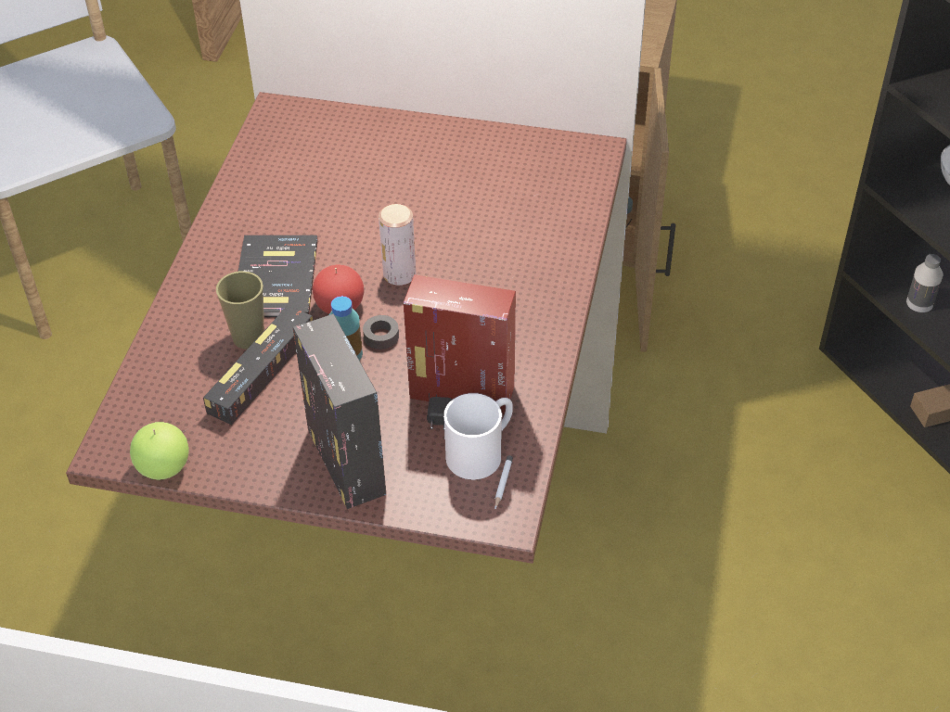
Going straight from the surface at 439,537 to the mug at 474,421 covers 18 centimetres.
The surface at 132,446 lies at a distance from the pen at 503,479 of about 52 centimetres.
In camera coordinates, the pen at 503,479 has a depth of 206 centimetres.
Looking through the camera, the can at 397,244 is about 227 centimetres away.
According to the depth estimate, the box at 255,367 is 217 centimetres from the camera.
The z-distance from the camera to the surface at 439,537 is 201 centimetres.
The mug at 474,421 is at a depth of 210 centimetres.
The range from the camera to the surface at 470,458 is 204 centimetres.
